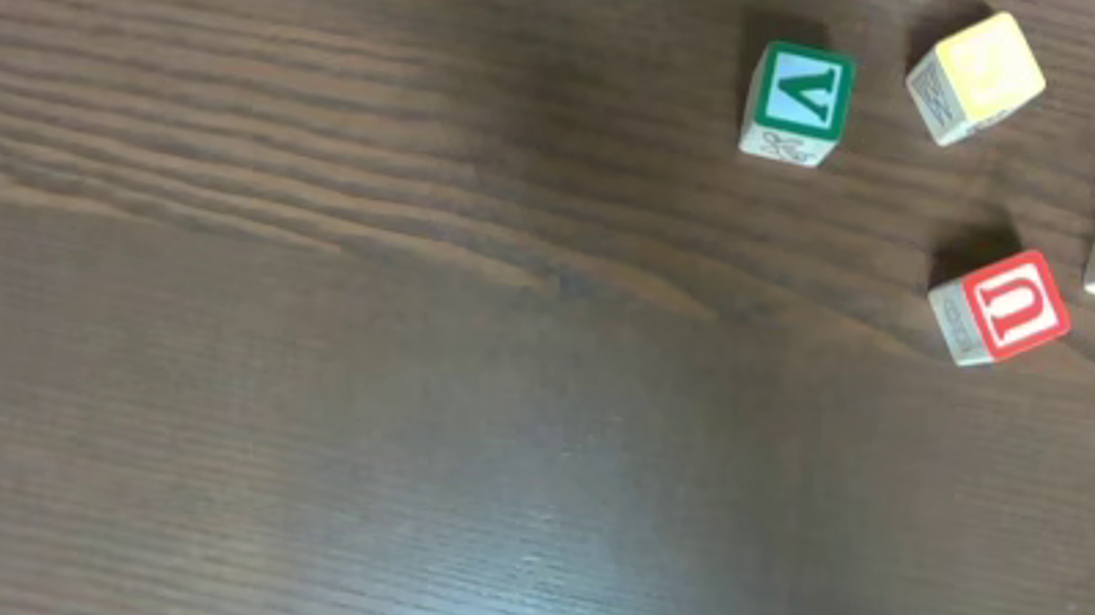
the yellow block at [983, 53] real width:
3 cm.
